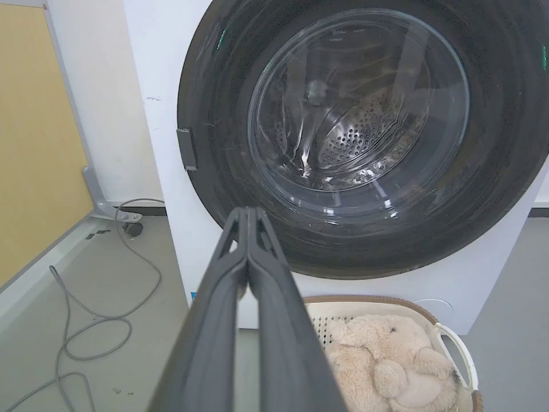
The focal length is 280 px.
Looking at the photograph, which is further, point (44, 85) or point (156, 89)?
point (44, 85)

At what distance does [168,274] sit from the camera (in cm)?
85.9

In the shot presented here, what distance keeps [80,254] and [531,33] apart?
1.242m

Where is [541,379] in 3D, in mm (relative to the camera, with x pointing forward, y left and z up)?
(572, -538, -349)

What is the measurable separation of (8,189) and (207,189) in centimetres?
69.1

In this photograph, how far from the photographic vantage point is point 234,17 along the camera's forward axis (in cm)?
32.4

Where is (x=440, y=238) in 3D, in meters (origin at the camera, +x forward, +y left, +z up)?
(0.453, -0.258, -0.051)

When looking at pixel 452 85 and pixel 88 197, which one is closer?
pixel 452 85

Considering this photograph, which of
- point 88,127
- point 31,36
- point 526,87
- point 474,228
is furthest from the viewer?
point 88,127

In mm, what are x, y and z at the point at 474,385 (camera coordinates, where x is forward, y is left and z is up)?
(413, -288, -258)

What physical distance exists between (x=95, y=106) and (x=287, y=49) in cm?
87.1

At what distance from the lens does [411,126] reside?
1.458ft

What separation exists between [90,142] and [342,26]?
1.016 meters

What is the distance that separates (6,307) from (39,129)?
53.4cm

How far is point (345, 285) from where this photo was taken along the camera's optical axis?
56.2 cm

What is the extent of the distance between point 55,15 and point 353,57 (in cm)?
97.9

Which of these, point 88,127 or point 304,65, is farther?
point 88,127

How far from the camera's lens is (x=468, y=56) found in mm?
347

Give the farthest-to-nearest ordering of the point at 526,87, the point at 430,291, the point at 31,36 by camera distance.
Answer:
the point at 31,36
the point at 430,291
the point at 526,87

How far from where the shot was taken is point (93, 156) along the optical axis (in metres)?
1.029

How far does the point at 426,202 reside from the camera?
17.61 inches

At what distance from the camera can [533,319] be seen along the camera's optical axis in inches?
27.33

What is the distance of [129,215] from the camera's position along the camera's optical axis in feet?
3.542
